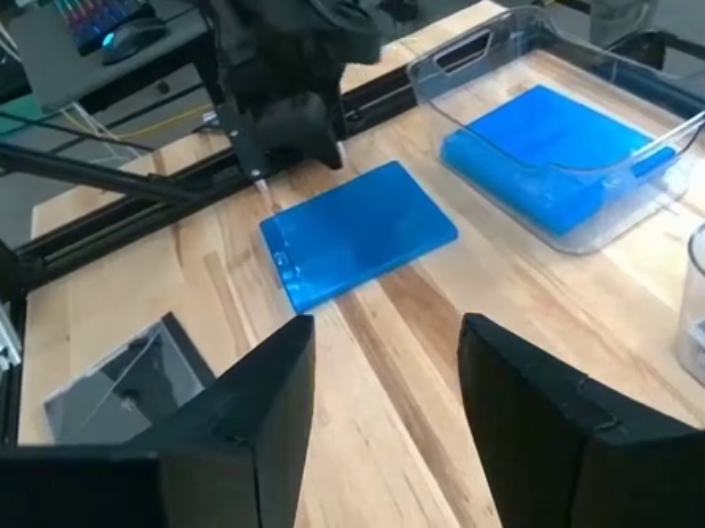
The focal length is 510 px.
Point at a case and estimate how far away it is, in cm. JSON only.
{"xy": [526, 95], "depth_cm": 56.4}
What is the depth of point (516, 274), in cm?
44.5
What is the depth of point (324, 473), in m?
0.370
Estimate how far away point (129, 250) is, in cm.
60.9
